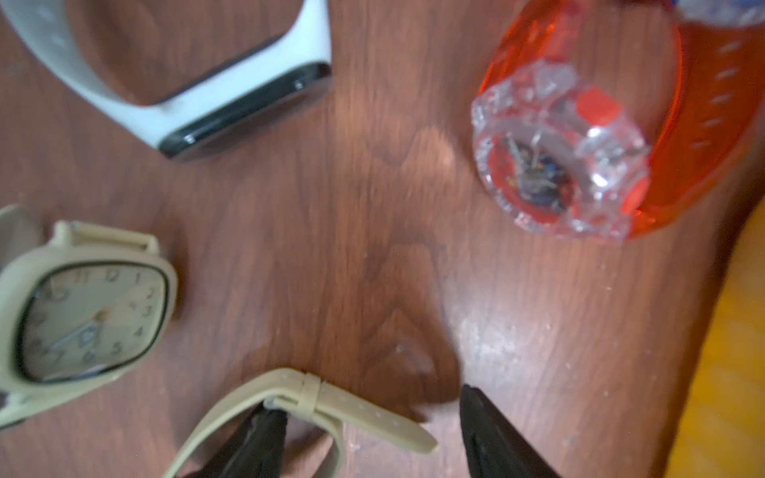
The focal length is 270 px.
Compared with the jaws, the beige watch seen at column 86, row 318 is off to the left.
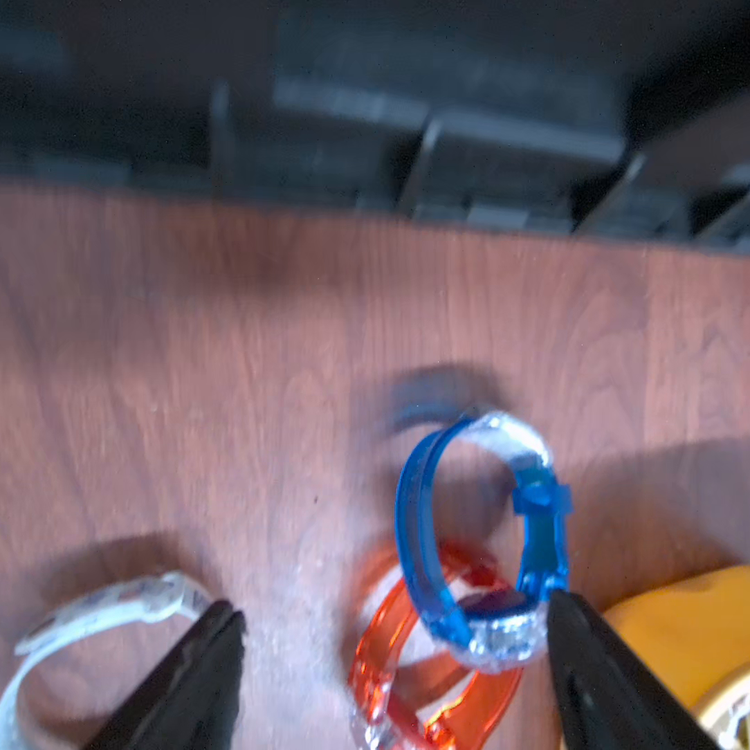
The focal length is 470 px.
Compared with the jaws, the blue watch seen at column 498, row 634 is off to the right.
